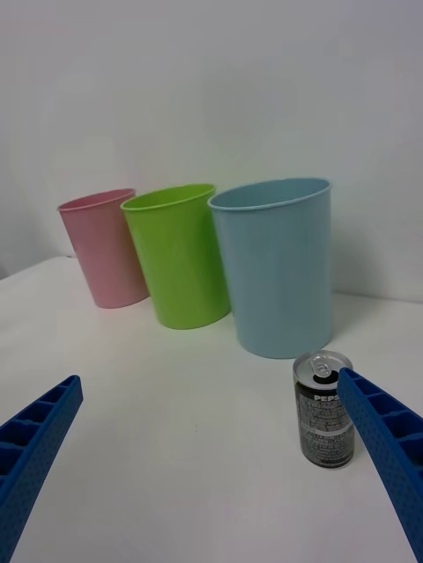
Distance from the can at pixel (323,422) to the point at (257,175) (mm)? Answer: 450
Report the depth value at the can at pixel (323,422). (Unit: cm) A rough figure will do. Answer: 30
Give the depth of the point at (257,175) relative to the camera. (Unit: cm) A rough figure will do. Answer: 62
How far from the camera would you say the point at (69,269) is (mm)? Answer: 1044
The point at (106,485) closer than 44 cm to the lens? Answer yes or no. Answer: yes
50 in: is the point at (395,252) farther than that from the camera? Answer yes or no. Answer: no
